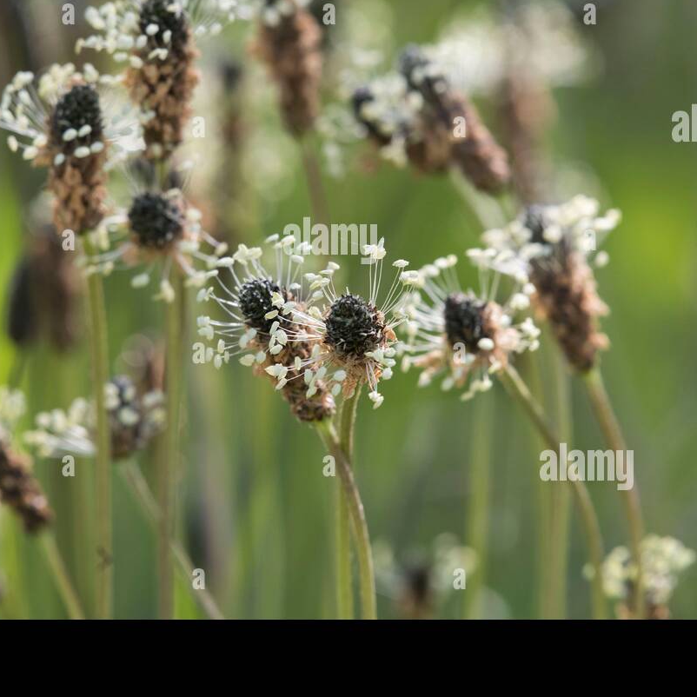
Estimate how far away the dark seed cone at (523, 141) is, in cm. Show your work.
Edge pixels: (526, 77), (526, 207)
True size ~ 2.1 cm
Apparent size = 207 - 77 = 130 px
Focal length ~ 3520 px
Depth = focal length * true size / apparent size = 3520 * 2.1 / 130 = 56.9 cm
